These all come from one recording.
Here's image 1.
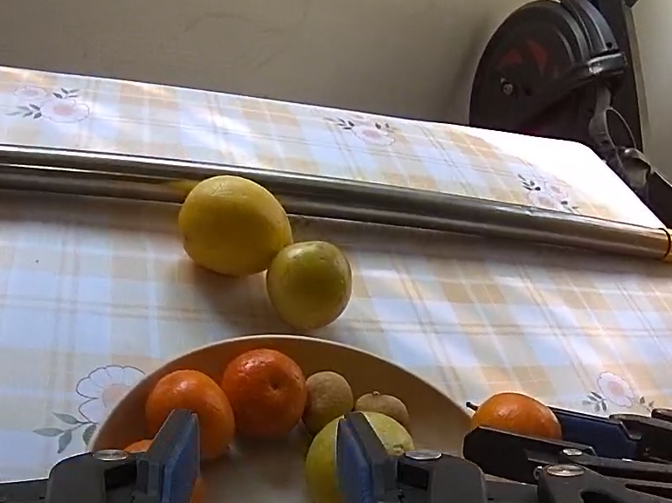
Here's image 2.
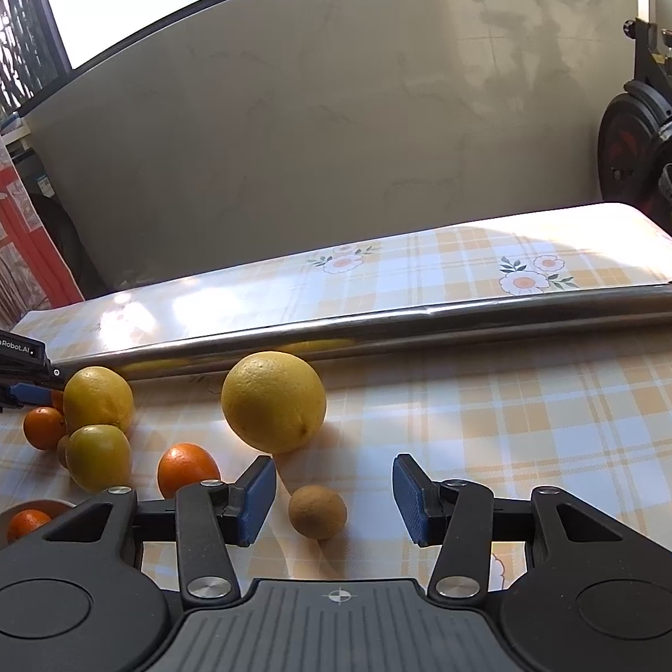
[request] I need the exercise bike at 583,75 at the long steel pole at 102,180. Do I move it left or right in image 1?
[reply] Left
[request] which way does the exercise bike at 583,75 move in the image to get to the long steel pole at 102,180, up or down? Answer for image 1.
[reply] Down
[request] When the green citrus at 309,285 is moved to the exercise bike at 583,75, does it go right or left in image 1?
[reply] Right
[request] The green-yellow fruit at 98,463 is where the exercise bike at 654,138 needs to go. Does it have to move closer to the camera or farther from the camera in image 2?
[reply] Closer
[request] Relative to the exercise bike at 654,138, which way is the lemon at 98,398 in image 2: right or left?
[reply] Left
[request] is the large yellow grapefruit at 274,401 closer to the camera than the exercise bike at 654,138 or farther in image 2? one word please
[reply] Closer
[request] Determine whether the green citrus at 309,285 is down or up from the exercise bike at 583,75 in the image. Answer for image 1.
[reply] Down
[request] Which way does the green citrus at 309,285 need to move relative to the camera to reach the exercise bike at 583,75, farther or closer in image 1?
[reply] Farther
